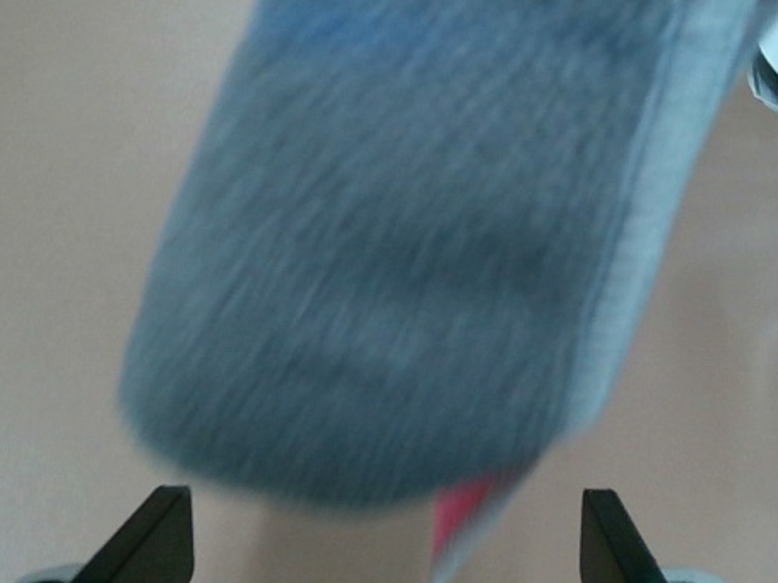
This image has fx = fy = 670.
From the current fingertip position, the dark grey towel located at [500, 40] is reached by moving 1.0in to the right, 4.3in up and 0.7in back.
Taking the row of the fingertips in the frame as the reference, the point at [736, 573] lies below it.
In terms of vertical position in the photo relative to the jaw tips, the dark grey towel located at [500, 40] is further up.
